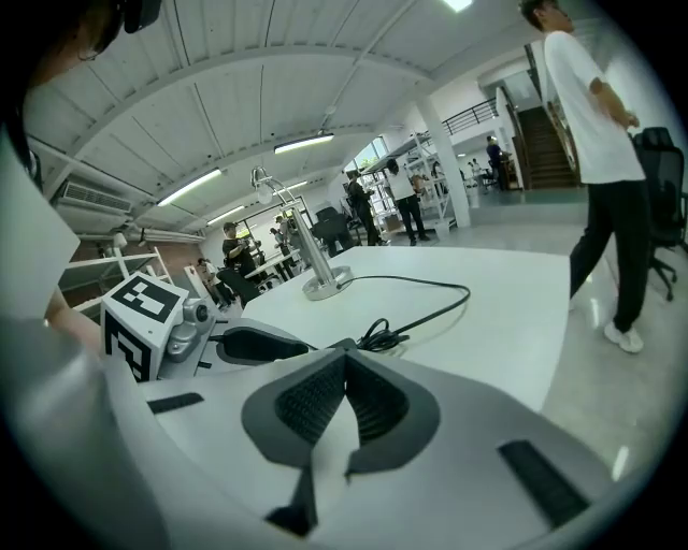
Camera-to-point at [197, 221] range? In mm, please. Roughly is fine. Leave out the unit.
3665
What's the as-the-crow-flies distance from the point at [261, 324] to the point at [197, 221]? In mm, please. Roughly is fine. Leave out the unit.
5680
How far from the camera would you say the point at [261, 324] is? In mm, please. Roughly is fine. Leave out the unit.
181
Compute the depth of the point at [200, 337] in camera coordinates. In mm, please. Roughly is fine. Leave out the unit.
124
Which of the two, the point at [335, 276] or the point at [256, 140], is further from the camera?
point at [256, 140]
Which object has the greater depth, the point at [362, 313] or the point at [333, 143]?
point at [333, 143]
